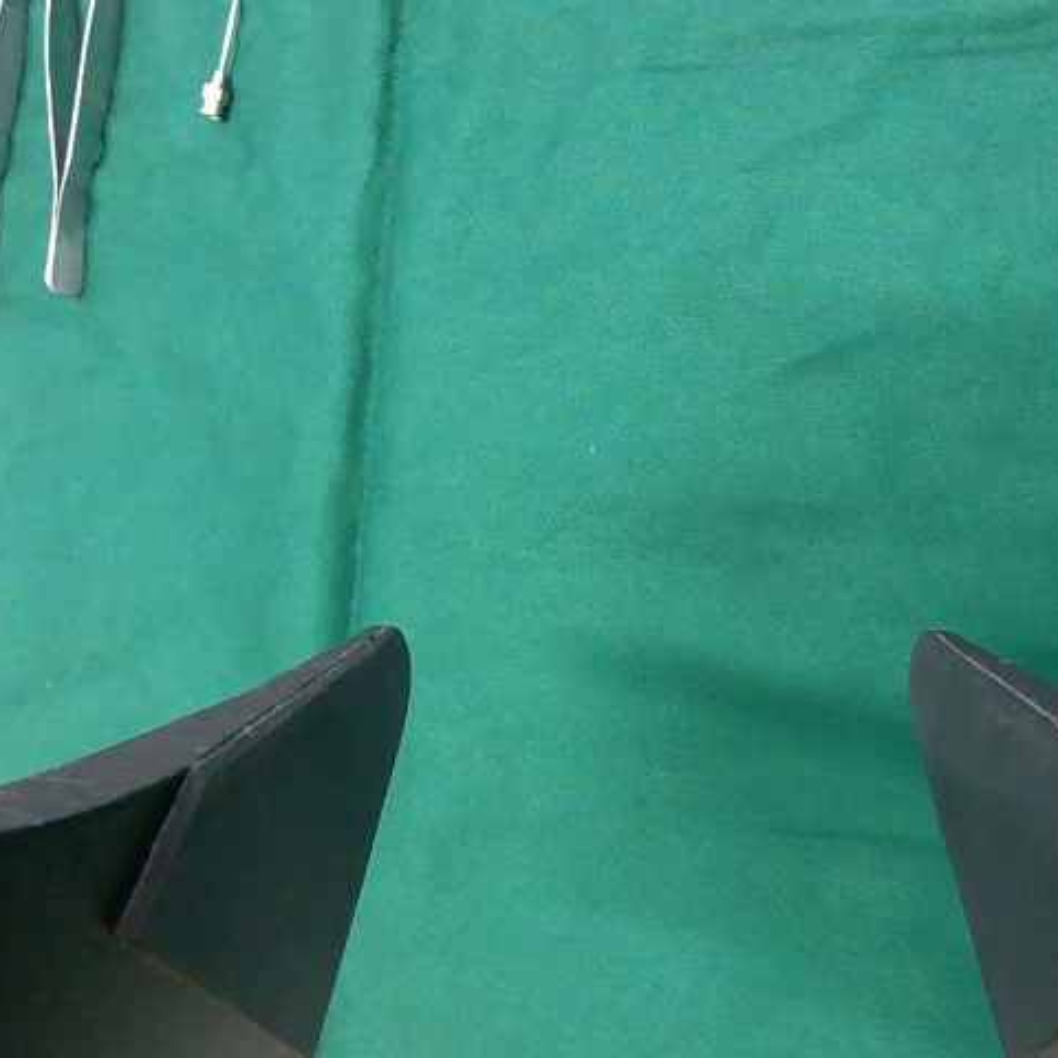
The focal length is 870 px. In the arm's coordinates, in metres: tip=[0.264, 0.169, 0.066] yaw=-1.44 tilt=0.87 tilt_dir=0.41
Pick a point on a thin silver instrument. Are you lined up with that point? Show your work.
Thin silver instrument: pixel (82, 49)
Where the gripper would land if it went straight down: (728, 592)
Error right in the picture: about -0.201 m
Error up in the picture: about 0.157 m
Picture right, in the arm's axes = (cos(yaw), sin(yaw)) = (cos(-1.44), sin(-1.44)) = (0.130, -0.991)
Picture up, in the arm's axes = (-sin(yaw), cos(yaw)) = (0.991, 0.130)
Move = error right * picture right + error up * picture up = -0.201 * (0.130, -0.991) + 0.157 * (0.991, 0.130) = (0.129, 0.220) m
Target = tip + move = (0.264, 0.169) + (0.129, 0.220) = (0.393, 0.389) m
Length of the move = sqrt(0.129^2 + 0.220^2) = 0.255 m
Lined up (within 0.02 m)? 0.255 >= 0.02, so no
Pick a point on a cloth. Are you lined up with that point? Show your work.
Cloth: pixel (660, 353)
Where the gripper would land if it went straight down: (728, 592)
Error right in the picture: about -0.018 m
Error up in the picture: about 0.059 m
Picture right, in the arm's axes = (cos(yaw), sin(yaw)) = (cos(-1.44), sin(-1.44)) = (0.130, -0.991)
Picture up, in the arm's axes = (-sin(yaw), cos(yaw)) = (0.991, 0.130)
Move = error right * picture right + error up * picture up = -0.018 * (0.130, -0.991) + 0.059 * (0.991, 0.130) = (0.056, 0.026) m
Target = tip + move = (0.264, 0.169) + (0.056, 0.026) = (0.320, 0.195) m
Length of the move = sqrt(0.056^2 + 0.026^2) = 0.062 m
Lined up (within 0.02 m)? 0.062 >= 0.02, so no
